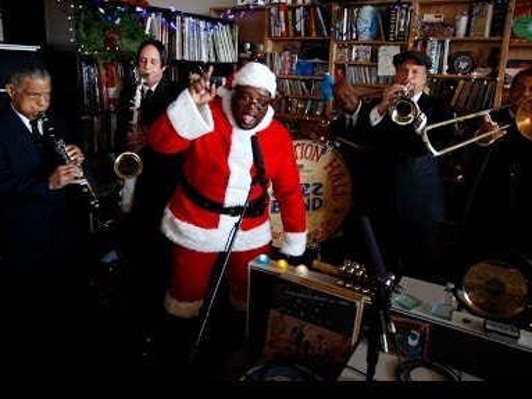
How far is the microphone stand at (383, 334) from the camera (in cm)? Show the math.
Opposite edges: (379, 278), (372, 380)
Real size across the line of sight: about 26.6 cm
Size in pixels = sqrt((379 - 372)^2 + (380 - 278)^2) = 102 px
Focal length: about 400 px
Distance from the camera = focal length * real size / size in pixels = 400 * 26.6 / 102 = 104.3 cm
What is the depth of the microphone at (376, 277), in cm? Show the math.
Opposite edges: (367, 215), (377, 352)
Real size across the line of sight: about 34.7 cm
Size in pixels = sqrt((377 - 367)^2 + (352 - 215)^2) = 137 px
Distance from the camera = focal length * real size / size in pixels = 400 * 34.7 / 137 = 101.3 cm
